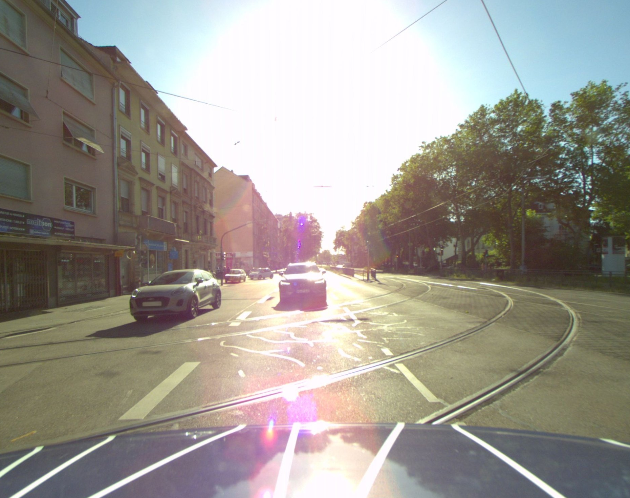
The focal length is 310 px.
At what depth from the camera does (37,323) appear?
10034 mm

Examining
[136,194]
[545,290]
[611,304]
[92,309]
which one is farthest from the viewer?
[136,194]

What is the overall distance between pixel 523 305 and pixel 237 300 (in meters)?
12.1

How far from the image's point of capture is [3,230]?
980cm

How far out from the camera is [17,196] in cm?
1183

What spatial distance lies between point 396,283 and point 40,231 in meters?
20.0

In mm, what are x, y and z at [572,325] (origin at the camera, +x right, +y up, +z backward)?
(6142, -1843, -7691)

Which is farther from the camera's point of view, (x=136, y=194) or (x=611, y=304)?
(x=136, y=194)

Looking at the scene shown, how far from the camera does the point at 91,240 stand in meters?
15.9

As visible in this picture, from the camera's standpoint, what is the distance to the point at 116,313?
12.0 m

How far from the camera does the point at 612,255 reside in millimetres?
27825

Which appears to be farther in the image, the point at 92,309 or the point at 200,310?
the point at 92,309

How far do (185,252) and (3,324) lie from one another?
722 inches

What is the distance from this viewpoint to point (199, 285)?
9.57 m

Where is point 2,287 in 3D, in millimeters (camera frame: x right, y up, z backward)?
(-12238, -1502, -11240)

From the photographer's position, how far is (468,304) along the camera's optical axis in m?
11.1

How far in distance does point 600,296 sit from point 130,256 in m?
24.6

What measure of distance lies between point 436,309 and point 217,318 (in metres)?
7.09

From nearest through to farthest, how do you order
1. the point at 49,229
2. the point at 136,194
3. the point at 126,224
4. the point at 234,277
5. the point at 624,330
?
the point at 624,330 < the point at 49,229 < the point at 126,224 < the point at 136,194 < the point at 234,277

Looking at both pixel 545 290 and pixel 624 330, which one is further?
pixel 545 290

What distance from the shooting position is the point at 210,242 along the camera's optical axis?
3229 centimetres

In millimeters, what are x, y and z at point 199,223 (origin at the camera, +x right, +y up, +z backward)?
(-12221, 2677, -31894)

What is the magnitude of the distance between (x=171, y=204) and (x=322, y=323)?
21.9 metres
